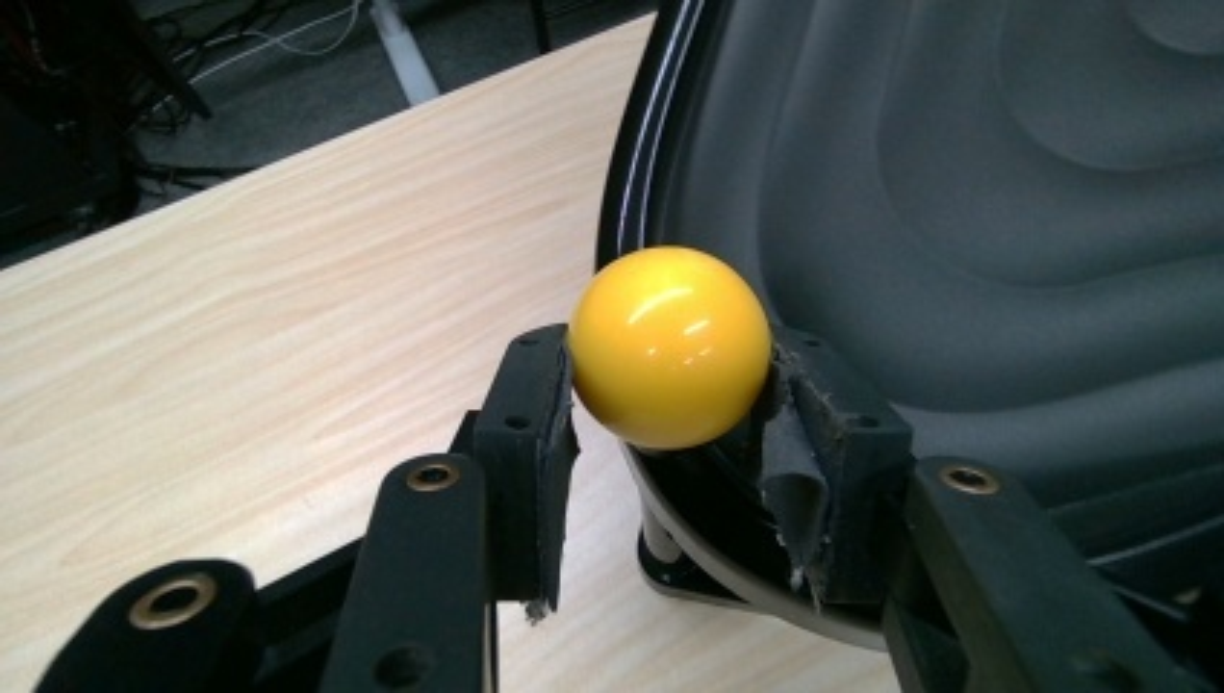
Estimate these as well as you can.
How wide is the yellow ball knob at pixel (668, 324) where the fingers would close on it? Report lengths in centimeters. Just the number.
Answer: 3.0
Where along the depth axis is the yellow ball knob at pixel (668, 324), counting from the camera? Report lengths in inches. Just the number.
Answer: 3.5
